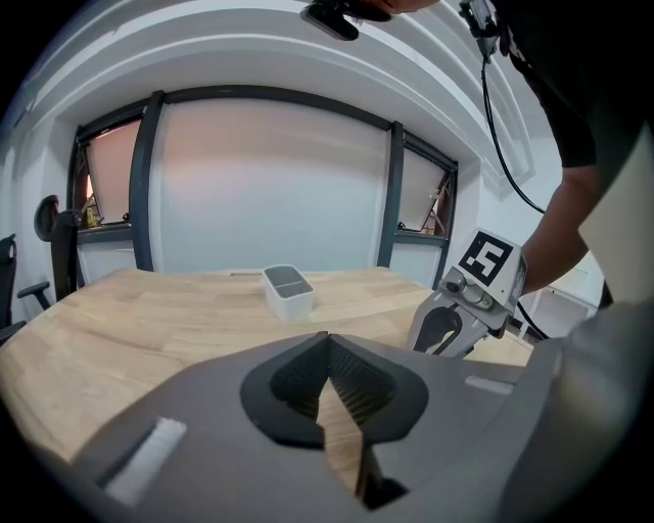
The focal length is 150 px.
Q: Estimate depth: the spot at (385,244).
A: 1151 millimetres
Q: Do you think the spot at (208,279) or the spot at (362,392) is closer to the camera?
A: the spot at (362,392)
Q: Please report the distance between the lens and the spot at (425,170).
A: 1263 millimetres
